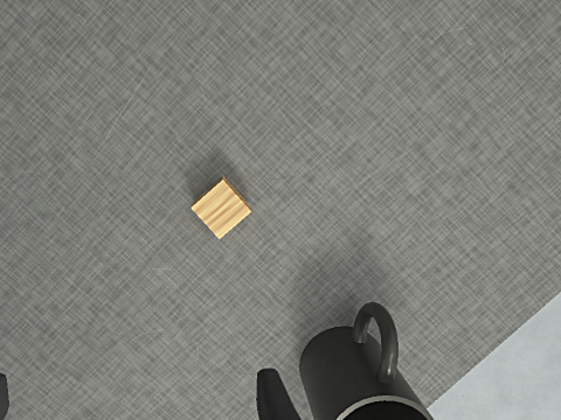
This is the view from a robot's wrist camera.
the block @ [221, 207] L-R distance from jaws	3.3 centimetres to the right
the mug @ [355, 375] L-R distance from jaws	11.4 centimetres to the right
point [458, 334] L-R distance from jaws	21.6 centimetres to the right
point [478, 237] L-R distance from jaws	22.4 centimetres to the right
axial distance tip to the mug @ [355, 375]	15.9 centimetres
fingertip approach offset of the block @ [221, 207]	21.3 centimetres
